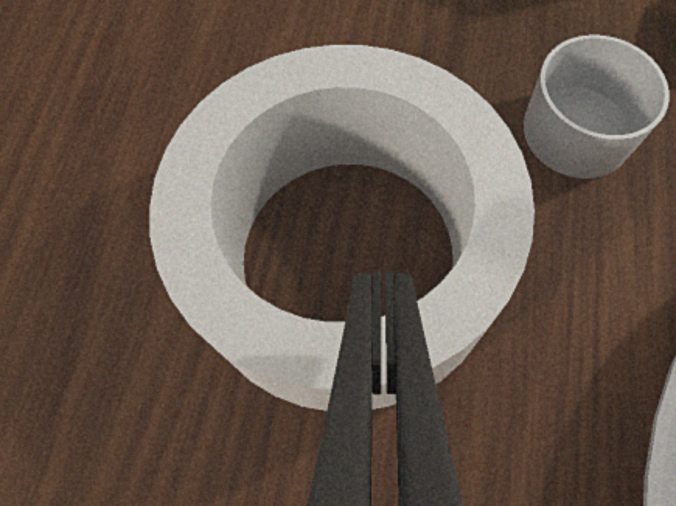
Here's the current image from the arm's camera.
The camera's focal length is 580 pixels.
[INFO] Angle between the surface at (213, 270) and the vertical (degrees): 90
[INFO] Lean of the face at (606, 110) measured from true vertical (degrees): 89
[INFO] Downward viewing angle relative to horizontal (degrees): 68
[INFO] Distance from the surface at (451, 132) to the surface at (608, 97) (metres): 0.099
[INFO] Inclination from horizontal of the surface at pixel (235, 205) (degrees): 90
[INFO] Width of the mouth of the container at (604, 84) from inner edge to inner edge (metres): 0.043
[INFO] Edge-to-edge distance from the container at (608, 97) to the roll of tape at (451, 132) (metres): 0.029
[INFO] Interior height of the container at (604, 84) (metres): 0.028
